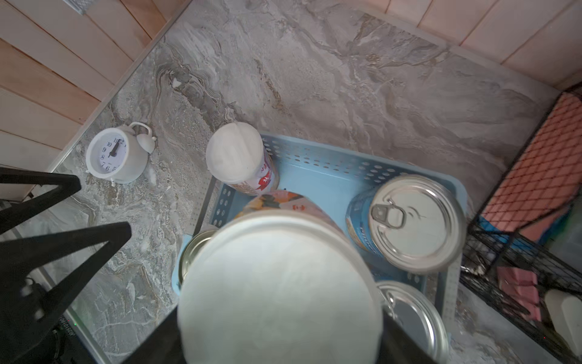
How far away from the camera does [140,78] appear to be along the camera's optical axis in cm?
42.8

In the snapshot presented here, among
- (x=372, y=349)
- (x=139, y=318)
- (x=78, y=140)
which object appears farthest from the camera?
(x=78, y=140)

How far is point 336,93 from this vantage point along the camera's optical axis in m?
0.36

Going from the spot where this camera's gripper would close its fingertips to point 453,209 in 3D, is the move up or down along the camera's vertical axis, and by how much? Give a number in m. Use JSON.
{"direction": "up", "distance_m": 0.025}

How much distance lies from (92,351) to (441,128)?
0.64 metres

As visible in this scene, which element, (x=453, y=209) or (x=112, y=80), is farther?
(x=112, y=80)

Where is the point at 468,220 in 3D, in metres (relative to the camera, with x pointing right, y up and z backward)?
(0.264, -0.053, -0.286)

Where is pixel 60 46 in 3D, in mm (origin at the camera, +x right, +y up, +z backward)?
(-400, 226, -368)

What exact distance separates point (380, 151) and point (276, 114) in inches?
7.25

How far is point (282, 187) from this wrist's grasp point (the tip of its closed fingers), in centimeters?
24.3

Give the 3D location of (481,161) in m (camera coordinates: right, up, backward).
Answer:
(0.297, 0.026, -0.301)

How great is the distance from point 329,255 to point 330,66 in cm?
38.6

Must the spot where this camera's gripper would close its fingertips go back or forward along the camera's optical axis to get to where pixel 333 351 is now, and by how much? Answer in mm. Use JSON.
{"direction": "back", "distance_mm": 41}

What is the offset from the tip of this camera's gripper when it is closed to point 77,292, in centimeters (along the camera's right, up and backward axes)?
(-13.2, -1.7, -3.6)

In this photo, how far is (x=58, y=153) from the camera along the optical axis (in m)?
0.43

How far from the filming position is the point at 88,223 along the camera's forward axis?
37.5 cm

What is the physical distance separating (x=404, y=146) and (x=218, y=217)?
30.3 centimetres

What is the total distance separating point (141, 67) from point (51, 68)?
14.2 centimetres

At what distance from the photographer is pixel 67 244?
11.2cm

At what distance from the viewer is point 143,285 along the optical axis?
13.21 inches

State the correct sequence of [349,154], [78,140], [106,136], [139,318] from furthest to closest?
[78,140]
[106,136]
[139,318]
[349,154]

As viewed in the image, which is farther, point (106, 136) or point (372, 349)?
point (106, 136)

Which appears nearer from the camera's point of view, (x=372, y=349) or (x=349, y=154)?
(x=372, y=349)

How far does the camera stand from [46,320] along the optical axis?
0.12 metres

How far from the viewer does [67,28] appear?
363 millimetres

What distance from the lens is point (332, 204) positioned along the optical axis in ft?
1.04

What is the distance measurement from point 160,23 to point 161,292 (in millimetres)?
527
